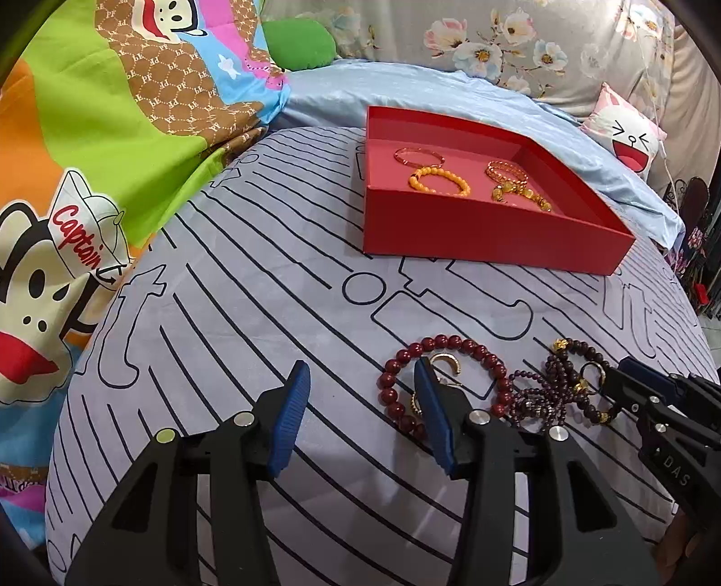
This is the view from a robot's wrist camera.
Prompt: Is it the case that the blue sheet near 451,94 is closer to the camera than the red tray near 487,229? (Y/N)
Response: N.

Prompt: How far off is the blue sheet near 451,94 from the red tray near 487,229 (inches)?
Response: Roughly 24.1 in in a straight line.

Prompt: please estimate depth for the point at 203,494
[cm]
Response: The camera is 8.4 cm from the point at 203,494.

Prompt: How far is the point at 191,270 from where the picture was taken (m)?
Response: It's 0.165 m away.

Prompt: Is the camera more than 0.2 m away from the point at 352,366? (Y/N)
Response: N.

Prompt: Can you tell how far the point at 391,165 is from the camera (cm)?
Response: 27.8 cm, roughly.

